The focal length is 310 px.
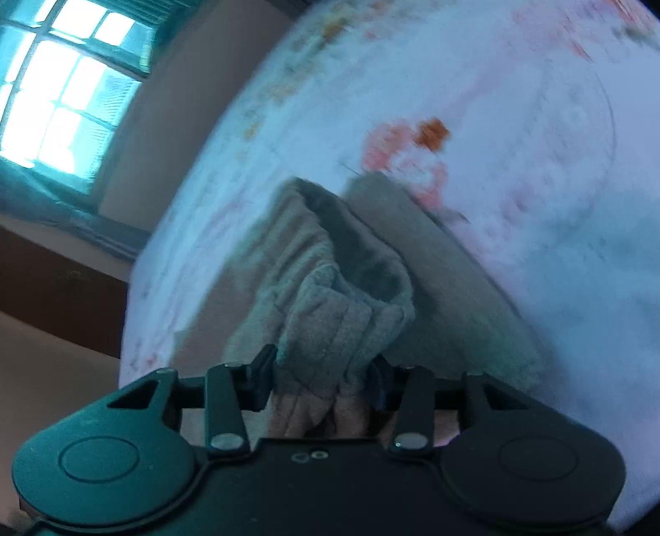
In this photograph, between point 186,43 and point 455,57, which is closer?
point 455,57

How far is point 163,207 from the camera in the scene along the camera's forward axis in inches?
64.11

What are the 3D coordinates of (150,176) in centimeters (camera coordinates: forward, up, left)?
(150.3, 52.9, 100.8)

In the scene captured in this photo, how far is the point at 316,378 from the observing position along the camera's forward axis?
12.5 centimetres

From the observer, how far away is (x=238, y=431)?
6.1 centimetres

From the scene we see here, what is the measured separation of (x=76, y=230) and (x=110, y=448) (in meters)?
1.96

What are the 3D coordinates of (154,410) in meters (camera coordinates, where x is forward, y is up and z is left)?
(0.063, -0.035, 0.044)

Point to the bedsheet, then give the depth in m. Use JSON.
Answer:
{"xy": [538, 119], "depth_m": 0.163}

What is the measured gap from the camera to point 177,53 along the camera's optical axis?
1.19 meters

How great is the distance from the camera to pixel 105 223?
1.49 m

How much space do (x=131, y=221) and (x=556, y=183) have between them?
199.2 cm

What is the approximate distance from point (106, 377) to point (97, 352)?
22.5 centimetres

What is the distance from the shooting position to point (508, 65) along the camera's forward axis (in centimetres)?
19.2

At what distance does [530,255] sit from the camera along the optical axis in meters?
0.15

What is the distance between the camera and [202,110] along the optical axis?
1.41 meters

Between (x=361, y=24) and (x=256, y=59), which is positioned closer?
(x=361, y=24)

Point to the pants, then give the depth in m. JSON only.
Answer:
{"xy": [454, 283], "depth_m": 0.148}

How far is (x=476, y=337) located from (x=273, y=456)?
0.361 feet

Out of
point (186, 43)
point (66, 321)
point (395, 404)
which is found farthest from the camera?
point (66, 321)
